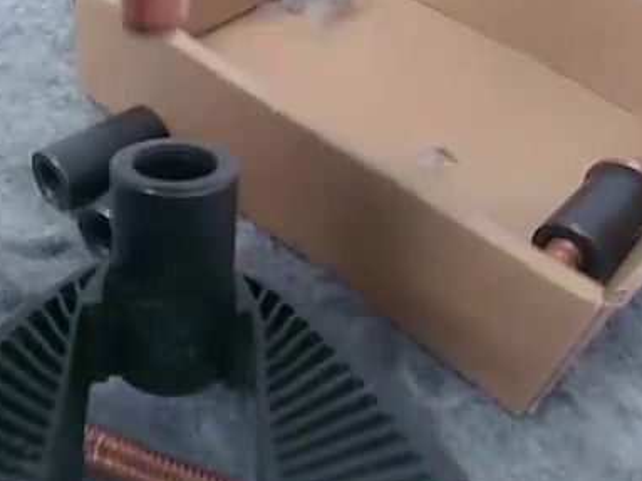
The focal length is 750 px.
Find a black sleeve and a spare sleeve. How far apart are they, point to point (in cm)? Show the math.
Black sleeve: pixel (168, 222), depth ~ 11.2 cm
Spare sleeve: pixel (94, 158), depth ~ 19.8 cm
Gap in the image plane ~ 2.6 cm
Depth gap = 19.8 - 11.2 = 8.6 cm
Total distance = sqrt(gap in the image plane**2 + depth gap**2) = sqrt(2.6**2 + 8.6**2) = 9.0 cm
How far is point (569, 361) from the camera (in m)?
0.154
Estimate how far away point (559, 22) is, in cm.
27.3
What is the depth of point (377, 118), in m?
0.248
